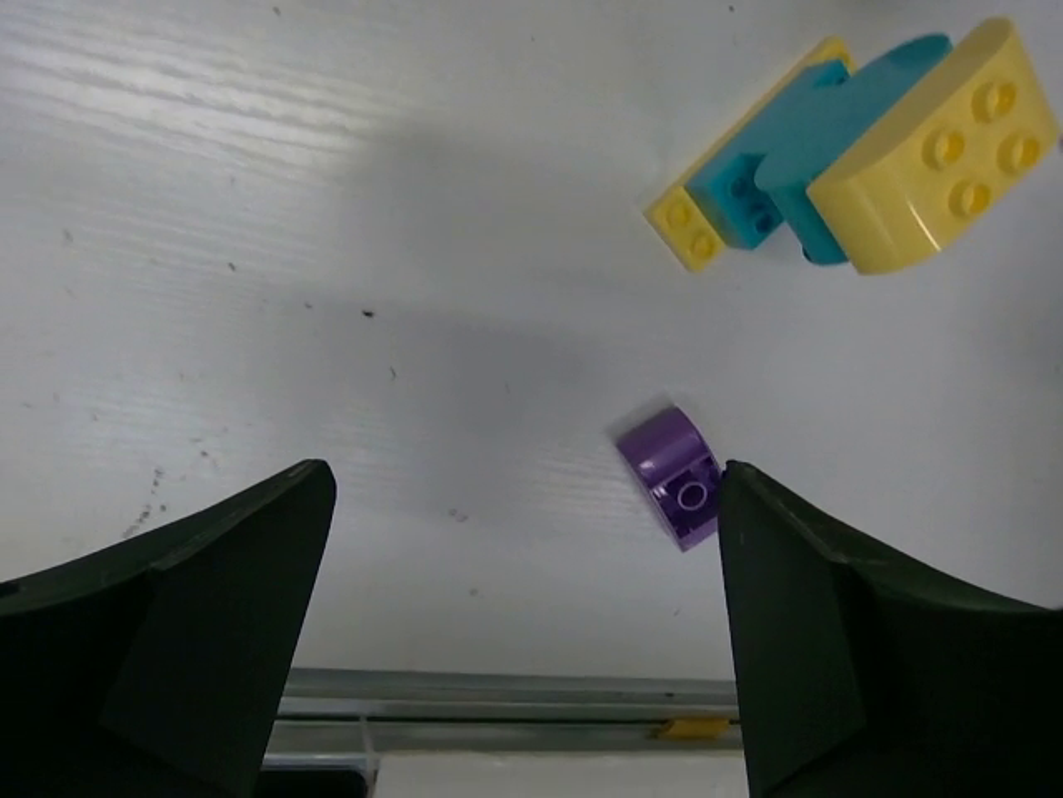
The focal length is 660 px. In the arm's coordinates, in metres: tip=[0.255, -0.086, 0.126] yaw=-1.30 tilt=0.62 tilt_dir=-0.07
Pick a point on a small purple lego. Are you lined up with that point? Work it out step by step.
Small purple lego: at (666, 453)
Spot straight below the gripper: (448, 361)
Error right in the image ≈ 0.088 m
Error up in the image ≈ -0.039 m
Image right, in the arm's axes = (cos(yaw), sin(yaw)) = (cos(-1.30), sin(-1.30)) = (0.267, -0.964)
Image up, in the arm's axes = (-sin(yaw), cos(yaw)) = (0.964, 0.267)
Move = error right × image right + error up × image up = 0.088 × (0.267, -0.964) + (-0.039) × (0.964, 0.267) = (-0.014, -0.095) m
New position = tip + move = (0.255, -0.086) + (-0.014, -0.095) = (0.241, -0.181) m
Distance to move = √((-0.014)² + (-0.095)²) = 0.096 m
Lined up (within 0.02 m)? 0.096 ≥ 0.02, so no
